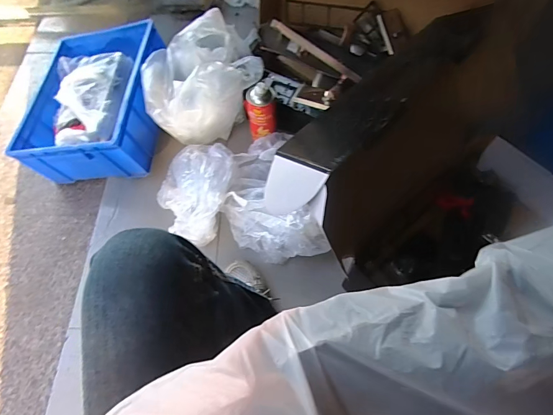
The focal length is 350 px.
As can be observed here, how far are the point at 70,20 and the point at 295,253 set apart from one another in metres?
1.159

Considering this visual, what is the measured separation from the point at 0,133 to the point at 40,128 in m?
0.246

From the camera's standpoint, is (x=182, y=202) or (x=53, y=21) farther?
(x=53, y=21)

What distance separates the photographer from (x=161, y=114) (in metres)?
0.826

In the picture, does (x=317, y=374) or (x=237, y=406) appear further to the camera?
(x=317, y=374)

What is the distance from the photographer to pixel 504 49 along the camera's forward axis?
727 mm

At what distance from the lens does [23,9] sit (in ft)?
3.820

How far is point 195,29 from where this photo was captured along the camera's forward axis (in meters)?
0.834

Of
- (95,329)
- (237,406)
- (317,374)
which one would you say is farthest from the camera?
(95,329)

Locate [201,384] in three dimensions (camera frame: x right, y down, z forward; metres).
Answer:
(-0.044, 0.103, 0.202)

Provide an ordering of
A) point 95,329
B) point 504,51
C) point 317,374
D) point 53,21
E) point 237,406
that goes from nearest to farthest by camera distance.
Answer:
point 237,406
point 317,374
point 95,329
point 504,51
point 53,21

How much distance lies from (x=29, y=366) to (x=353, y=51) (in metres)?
1.046

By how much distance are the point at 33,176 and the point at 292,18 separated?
815 mm

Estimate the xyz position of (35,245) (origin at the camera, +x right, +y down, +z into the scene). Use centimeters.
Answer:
(-59.1, 9.4, 85.1)

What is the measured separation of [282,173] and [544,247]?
0.351m

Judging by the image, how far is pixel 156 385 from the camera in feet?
0.704

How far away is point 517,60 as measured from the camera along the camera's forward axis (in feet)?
2.365

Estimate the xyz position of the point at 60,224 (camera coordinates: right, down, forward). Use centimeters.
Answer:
(-54.2, 4.3, 87.1)

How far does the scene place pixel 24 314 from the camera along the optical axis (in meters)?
0.773

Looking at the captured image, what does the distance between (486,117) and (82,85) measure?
0.945 m

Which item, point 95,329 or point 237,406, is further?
point 95,329

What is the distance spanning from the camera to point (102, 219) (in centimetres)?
83.6

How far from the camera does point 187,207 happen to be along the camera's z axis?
2.472 ft
